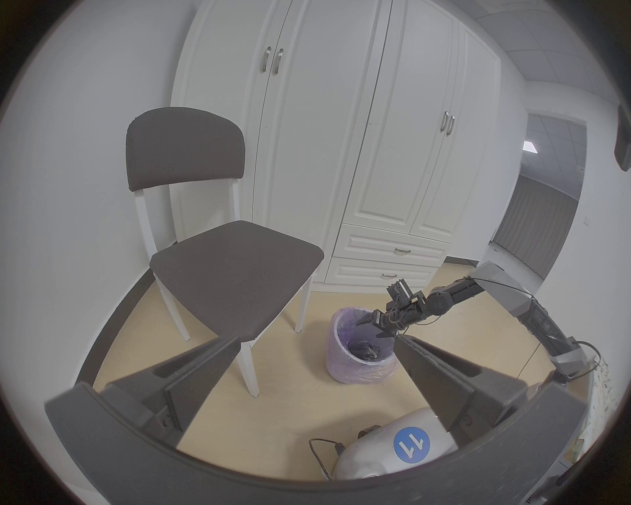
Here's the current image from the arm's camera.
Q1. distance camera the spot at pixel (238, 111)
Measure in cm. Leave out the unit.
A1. 48.1

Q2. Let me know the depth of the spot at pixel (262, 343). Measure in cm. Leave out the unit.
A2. 65.6

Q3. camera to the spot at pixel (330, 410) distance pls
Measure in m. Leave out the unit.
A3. 0.466

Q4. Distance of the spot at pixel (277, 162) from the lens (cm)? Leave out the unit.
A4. 60.8

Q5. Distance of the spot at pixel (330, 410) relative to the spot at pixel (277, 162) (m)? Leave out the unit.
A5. 0.939

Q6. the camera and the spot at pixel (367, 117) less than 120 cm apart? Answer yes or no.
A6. yes

